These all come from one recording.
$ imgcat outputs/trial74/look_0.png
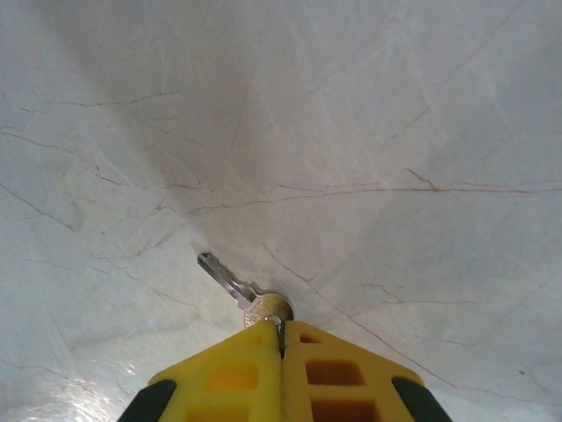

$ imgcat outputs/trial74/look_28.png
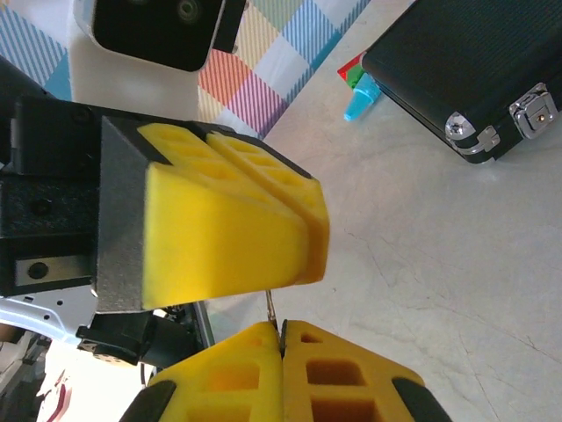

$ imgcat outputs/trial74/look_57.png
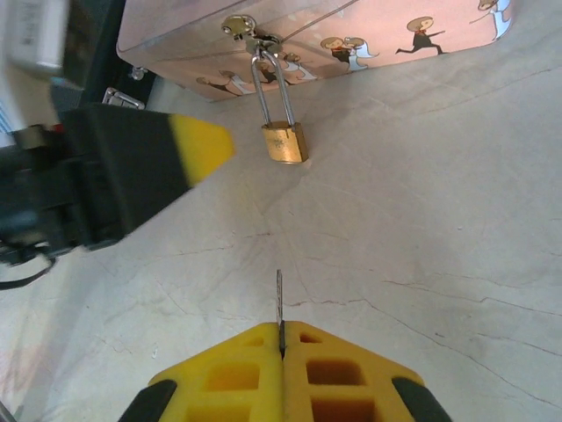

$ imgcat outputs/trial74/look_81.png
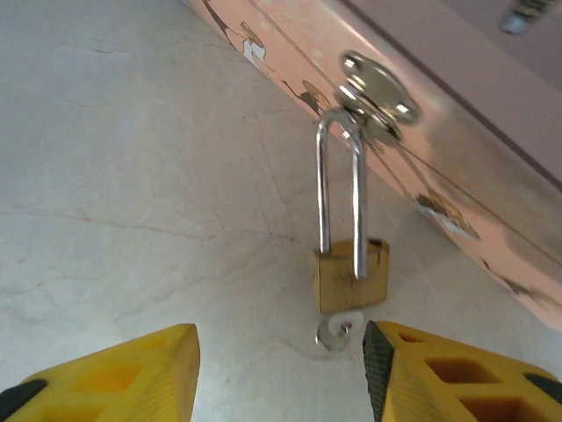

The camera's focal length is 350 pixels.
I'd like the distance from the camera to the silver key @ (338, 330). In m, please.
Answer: Around 0.150 metres
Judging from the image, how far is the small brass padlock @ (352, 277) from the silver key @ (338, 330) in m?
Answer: Around 0.032 metres
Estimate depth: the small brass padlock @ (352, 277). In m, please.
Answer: Around 0.132 metres
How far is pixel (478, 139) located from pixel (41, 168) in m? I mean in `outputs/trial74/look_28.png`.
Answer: Around 0.282 metres
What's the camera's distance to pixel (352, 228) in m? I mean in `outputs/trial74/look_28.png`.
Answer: Around 0.379 metres
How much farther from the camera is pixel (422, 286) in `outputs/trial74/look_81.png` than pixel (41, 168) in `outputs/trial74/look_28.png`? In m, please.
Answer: 0.042 metres
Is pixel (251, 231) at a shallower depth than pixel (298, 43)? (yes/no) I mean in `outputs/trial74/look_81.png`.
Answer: No
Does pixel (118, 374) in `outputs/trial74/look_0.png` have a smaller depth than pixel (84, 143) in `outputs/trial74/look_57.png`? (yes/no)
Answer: Yes
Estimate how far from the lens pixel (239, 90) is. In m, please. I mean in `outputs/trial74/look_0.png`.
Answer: Around 0.088 metres
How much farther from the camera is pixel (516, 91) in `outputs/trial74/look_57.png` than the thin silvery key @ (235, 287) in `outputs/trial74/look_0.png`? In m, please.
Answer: 0.068 metres
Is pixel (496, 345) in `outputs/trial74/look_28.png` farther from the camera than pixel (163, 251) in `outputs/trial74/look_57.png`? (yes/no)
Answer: No
